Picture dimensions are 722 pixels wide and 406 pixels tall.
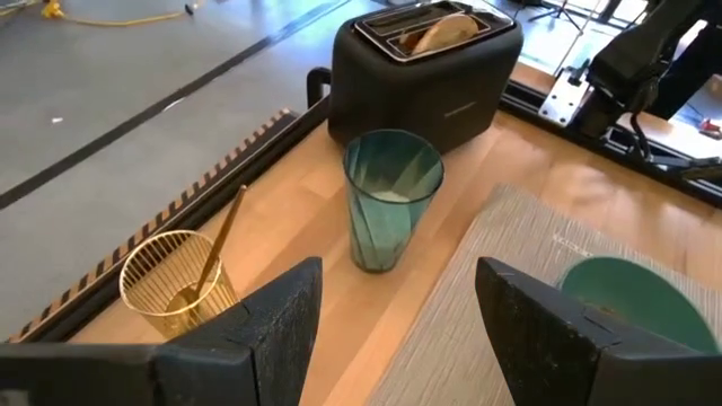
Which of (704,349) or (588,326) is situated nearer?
(588,326)

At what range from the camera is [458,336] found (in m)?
0.40

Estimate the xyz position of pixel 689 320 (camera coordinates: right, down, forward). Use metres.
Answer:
(0.323, 0.113, 0.359)

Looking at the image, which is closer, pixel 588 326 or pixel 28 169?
pixel 588 326

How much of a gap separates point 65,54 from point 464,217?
8.194ft

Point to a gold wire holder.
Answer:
(175, 281)

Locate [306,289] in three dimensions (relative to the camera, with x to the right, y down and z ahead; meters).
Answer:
(-0.013, 0.019, 0.084)

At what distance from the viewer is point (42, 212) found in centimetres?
140.2

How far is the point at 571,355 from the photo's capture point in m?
0.06

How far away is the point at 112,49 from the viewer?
207.4 centimetres

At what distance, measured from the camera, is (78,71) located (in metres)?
1.93

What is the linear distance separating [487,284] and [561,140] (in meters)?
0.61

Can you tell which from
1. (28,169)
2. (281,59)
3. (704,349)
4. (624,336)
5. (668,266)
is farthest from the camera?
(281,59)

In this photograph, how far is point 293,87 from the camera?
79.50 inches

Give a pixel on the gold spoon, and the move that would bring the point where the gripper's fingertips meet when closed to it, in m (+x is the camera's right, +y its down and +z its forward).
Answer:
(220, 244), offset (-0.130, 0.012, 0.195)

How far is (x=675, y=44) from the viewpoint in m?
0.47

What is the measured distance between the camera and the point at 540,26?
2.64 meters

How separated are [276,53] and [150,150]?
98.2cm

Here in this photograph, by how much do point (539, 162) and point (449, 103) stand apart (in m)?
0.21

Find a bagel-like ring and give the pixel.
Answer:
(445, 32)
